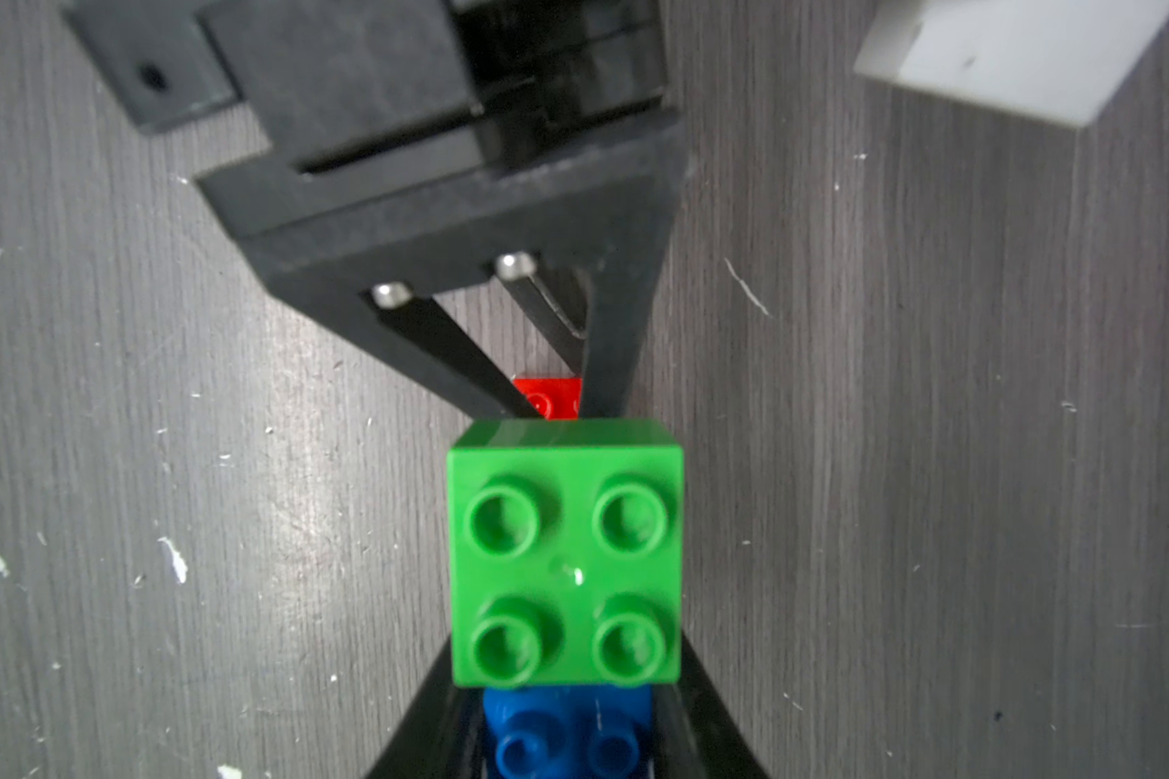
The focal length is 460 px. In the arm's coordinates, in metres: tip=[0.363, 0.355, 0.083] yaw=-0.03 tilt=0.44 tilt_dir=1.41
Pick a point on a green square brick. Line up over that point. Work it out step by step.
Green square brick: at (564, 495)
Going straight down, the gripper lands at: (586, 632)
Error right in the image ~ -0.005 m
Error up in the image ~ 0.035 m
Image right, in the arm's axes = (cos(yaw), sin(yaw)) = (cos(-0.03), sin(-0.03)) = (1.000, -0.030)
Image up, in the arm's axes = (-sin(yaw), cos(yaw)) = (0.030, 1.000)
Move = error right * image right + error up * image up = -0.005 * (1.000, -0.030) + 0.035 * (0.030, 1.000) = (-0.004, 0.035) m
Goal = tip + move = (0.363, 0.355) + (-0.004, 0.035) = (0.359, 0.390) m
Length of the move = sqrt((-0.004)**2 + 0.035**2) = 0.035 m
Lined up already (within 0.02 m)? 0.035 >= 0.02, so no
